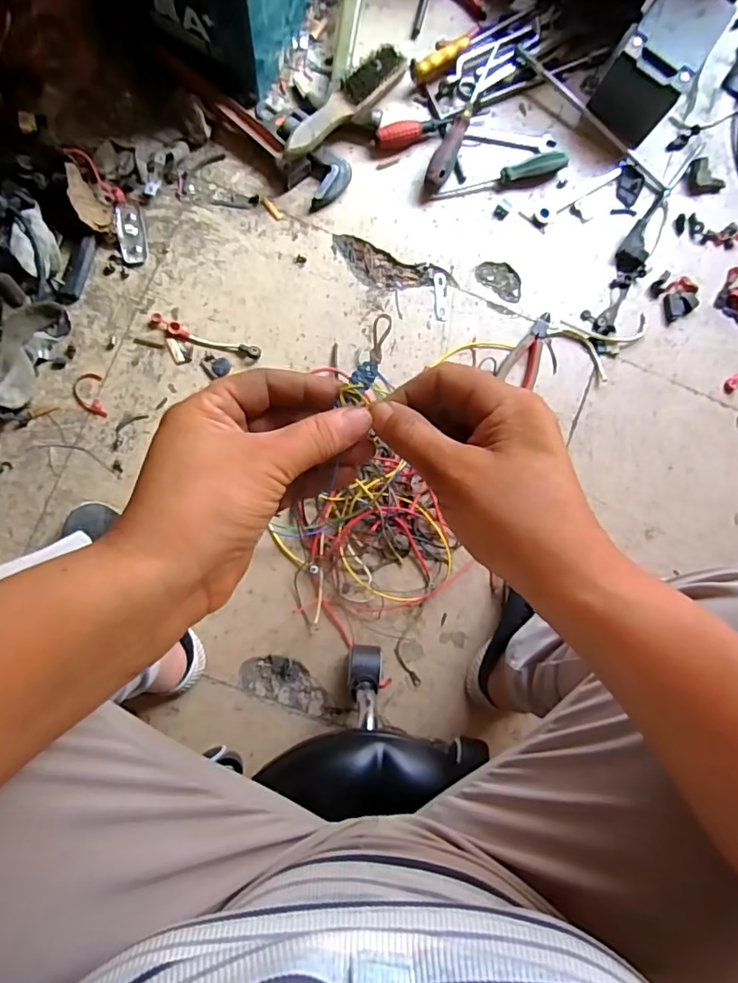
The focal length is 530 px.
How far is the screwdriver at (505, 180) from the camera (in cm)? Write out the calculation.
Edge pixels: (440, 199), (564, 151)
Actual span parallel to the image plane ~ 18.3 cm
Apparent span = sqrt((564 - 440)**2 + (199 - 151)**2) = 133 px
Distance = focal length * actual span / apparent span = 530 * 18.3 / 133 = 72.9 cm
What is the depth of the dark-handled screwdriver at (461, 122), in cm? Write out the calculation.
Edge pixels: (493, 45), (433, 195)
Actual span parallel to the image plane ~ 22.1 cm
Apparent span = sqrt((493 - 433)**2 + (195 - 45)**2) = 162 px
Distance = focal length * actual span / apparent span = 530 * 22.1 / 162 = 72.3 cm
